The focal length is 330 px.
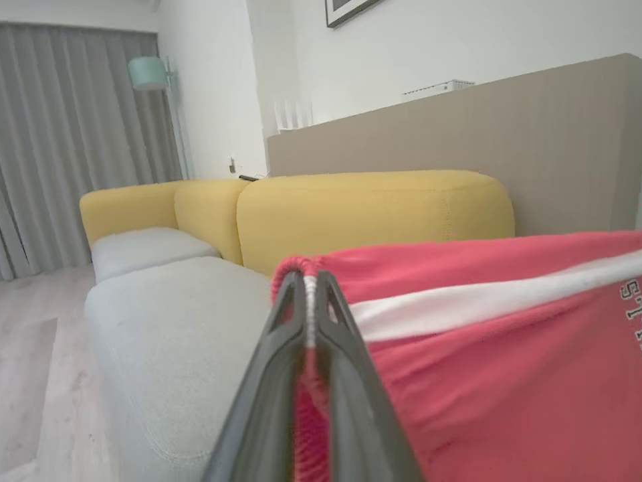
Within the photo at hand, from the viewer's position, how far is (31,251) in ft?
8.798

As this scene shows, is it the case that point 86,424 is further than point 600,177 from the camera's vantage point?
Yes

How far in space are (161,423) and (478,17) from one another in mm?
1422

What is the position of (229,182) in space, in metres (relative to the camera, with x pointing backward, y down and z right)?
(-1.746, -0.311, -0.489)

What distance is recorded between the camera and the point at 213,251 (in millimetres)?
1710

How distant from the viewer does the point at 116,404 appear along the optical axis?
24.93 inches

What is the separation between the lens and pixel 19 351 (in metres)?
1.405

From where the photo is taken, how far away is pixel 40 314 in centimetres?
181.6

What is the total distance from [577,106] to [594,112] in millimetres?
35

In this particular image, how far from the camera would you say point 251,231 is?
4.751 feet

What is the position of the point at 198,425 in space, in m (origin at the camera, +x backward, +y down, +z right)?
(-0.490, 0.291, -0.191)

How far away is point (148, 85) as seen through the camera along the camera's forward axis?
2.677 meters

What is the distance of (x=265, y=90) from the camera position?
1794mm

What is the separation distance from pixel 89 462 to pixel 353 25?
6.236ft

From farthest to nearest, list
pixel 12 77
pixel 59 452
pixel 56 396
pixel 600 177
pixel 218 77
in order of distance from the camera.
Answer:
pixel 12 77
pixel 218 77
pixel 56 396
pixel 59 452
pixel 600 177

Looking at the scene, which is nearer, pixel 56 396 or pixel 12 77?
pixel 56 396

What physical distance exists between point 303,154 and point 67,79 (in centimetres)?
257.9
